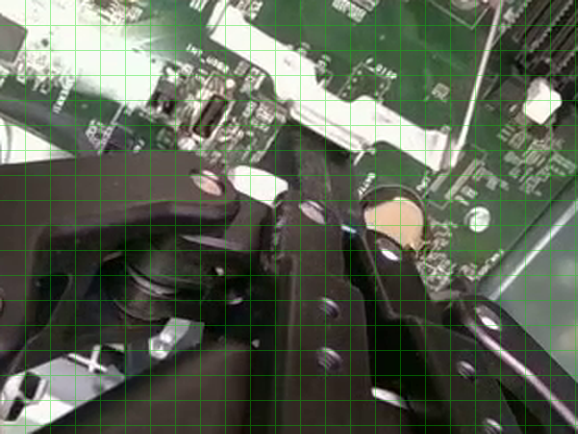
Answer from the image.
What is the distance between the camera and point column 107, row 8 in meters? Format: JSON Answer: {"value_m": 0.186}
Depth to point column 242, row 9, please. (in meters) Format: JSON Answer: {"value_m": 0.189}
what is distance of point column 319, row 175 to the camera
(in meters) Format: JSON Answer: {"value_m": 0.147}
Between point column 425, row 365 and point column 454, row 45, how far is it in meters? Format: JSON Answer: {"value_m": 0.126}
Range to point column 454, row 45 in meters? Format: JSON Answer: {"value_m": 0.197}
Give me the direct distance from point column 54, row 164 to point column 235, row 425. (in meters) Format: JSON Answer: {"value_m": 0.046}
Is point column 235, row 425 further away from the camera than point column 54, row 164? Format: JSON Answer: {"value": false}
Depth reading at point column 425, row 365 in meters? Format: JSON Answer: {"value_m": 0.094}
